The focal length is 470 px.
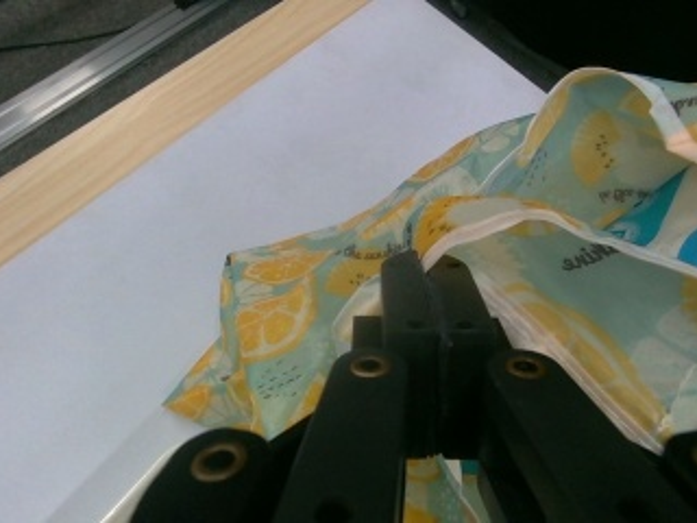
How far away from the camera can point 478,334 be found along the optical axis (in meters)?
0.078

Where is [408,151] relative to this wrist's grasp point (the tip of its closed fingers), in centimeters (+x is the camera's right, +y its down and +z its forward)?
(3.9, -10.8, 31.7)

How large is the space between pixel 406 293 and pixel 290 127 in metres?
0.353

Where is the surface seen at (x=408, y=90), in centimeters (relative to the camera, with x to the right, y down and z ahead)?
(5.8, -16.6, 45.4)

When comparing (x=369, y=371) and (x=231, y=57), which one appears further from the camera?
(x=231, y=57)

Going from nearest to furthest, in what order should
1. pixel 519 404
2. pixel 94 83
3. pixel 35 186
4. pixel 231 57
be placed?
pixel 519 404
pixel 35 186
pixel 231 57
pixel 94 83

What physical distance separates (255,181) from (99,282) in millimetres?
138

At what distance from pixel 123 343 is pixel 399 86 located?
0.328 metres

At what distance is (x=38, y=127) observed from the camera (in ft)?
3.472

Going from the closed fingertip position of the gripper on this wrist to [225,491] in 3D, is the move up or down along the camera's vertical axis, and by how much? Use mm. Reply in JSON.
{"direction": "down", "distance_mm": 18}

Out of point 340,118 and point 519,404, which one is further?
point 340,118

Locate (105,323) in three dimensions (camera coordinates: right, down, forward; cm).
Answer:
(-16.7, 4.3, 33.6)

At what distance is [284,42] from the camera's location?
452 millimetres

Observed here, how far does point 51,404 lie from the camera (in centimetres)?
31.3

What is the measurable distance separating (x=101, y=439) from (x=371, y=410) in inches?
12.12

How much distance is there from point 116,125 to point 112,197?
0.074 m

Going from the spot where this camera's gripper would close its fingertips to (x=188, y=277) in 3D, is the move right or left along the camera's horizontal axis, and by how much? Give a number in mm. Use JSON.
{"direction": "left", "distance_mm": 134}

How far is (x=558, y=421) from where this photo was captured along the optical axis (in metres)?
0.059

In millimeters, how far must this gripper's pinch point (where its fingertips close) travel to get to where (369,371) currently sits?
43

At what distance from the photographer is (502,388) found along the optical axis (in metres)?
0.066

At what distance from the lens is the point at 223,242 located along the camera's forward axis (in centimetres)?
37.1

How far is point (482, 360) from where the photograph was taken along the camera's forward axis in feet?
0.254

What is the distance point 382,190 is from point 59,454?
0.297 meters

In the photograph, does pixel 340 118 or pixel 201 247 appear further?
pixel 340 118

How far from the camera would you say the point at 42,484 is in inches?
11.65

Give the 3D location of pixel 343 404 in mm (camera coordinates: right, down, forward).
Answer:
(-1, 20, 65)

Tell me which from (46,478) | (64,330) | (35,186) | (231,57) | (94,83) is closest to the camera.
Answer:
(46,478)
